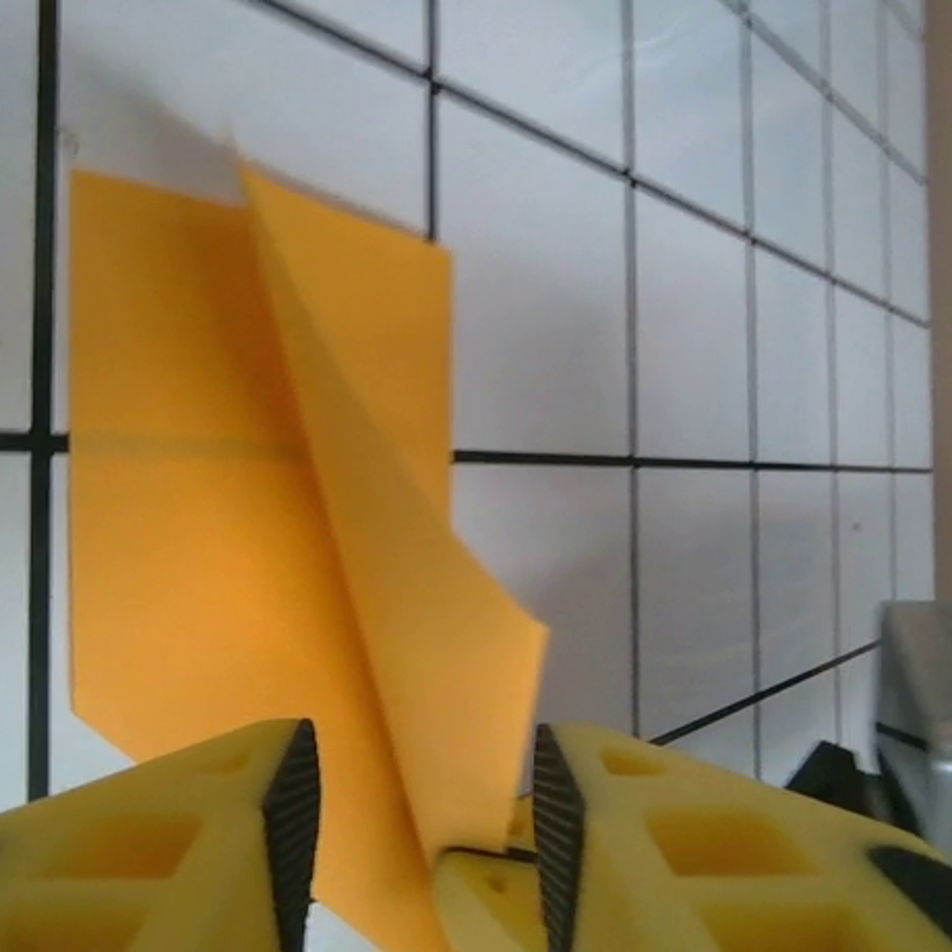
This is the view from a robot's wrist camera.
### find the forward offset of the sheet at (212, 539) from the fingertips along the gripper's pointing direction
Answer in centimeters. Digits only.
7.5

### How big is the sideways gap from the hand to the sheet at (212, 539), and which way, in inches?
1.7 left

